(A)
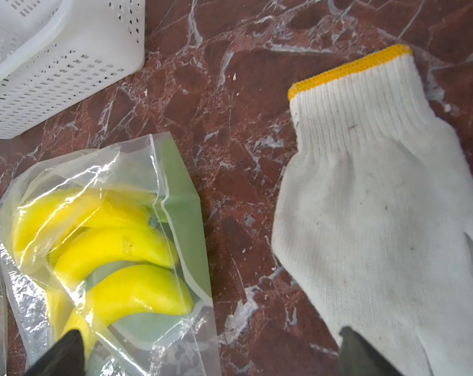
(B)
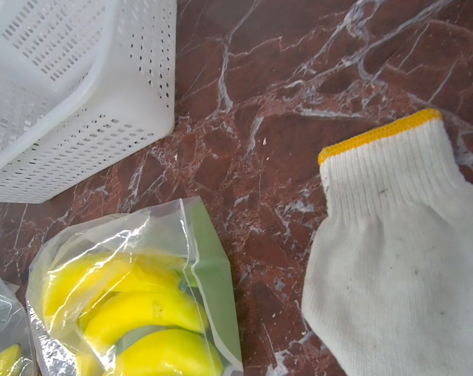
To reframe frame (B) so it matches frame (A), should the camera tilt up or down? down
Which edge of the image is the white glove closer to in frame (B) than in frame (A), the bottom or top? bottom
